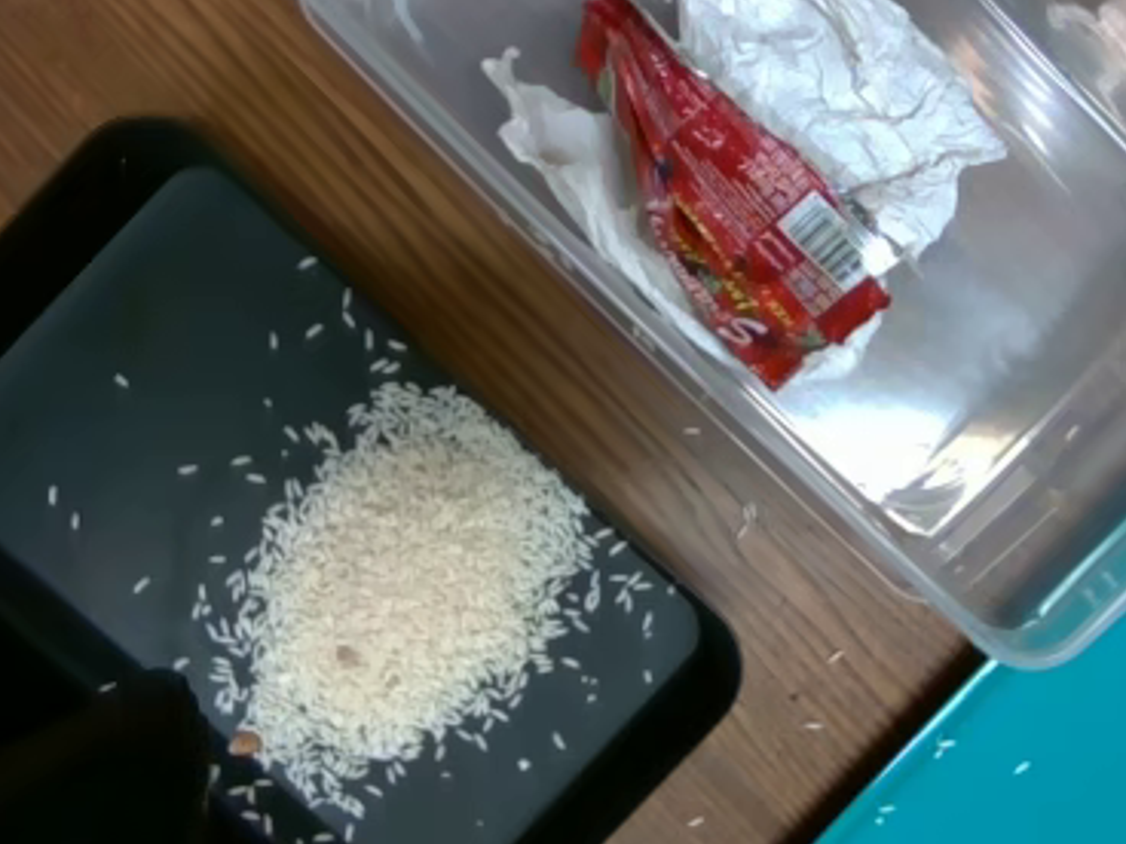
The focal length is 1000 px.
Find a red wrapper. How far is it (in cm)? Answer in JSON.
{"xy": [757, 233], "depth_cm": 31.5}
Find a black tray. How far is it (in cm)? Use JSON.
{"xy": [84, 374], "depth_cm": 34.0}
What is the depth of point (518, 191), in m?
0.324
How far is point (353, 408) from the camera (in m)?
0.346
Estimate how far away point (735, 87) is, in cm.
31.6
